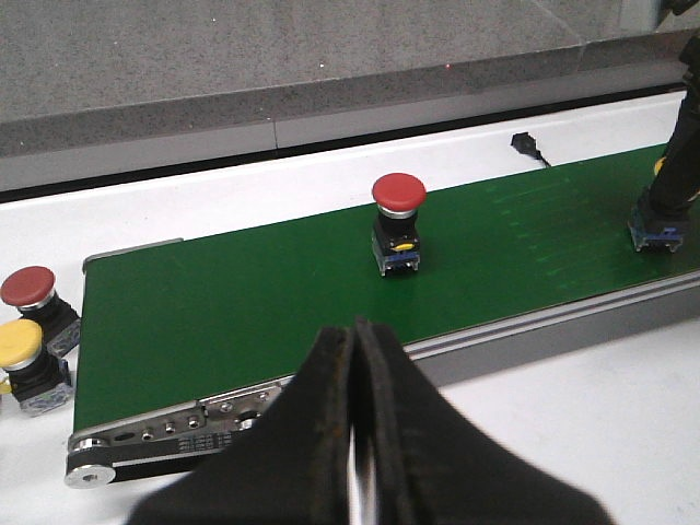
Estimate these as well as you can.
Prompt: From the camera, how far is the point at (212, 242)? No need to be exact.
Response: About 0.45 m.

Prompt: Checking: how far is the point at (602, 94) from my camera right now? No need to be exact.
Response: About 0.71 m.

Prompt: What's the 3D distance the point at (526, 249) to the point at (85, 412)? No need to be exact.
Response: About 0.34 m.

